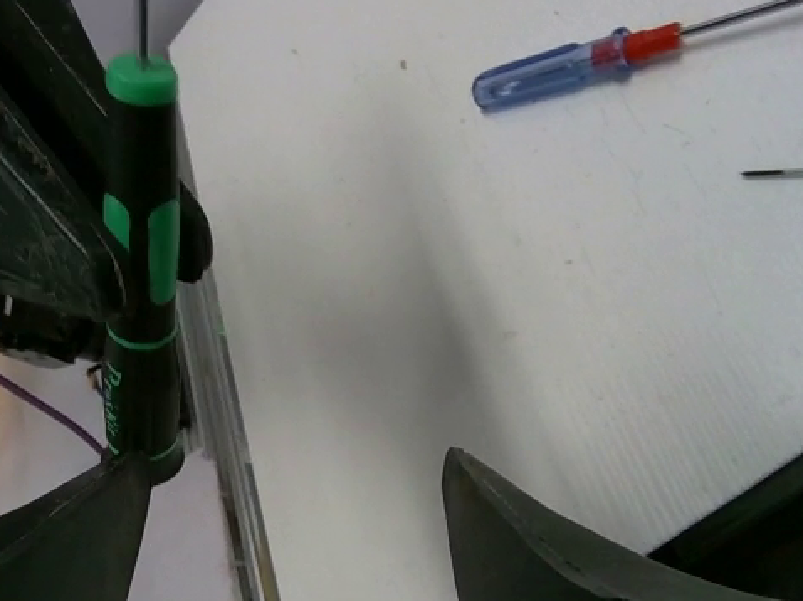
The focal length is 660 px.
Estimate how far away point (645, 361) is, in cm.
28.6
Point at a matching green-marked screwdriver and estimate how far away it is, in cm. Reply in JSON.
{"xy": [143, 84], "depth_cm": 9.0}
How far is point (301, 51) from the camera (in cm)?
49.0
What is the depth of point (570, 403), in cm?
30.7
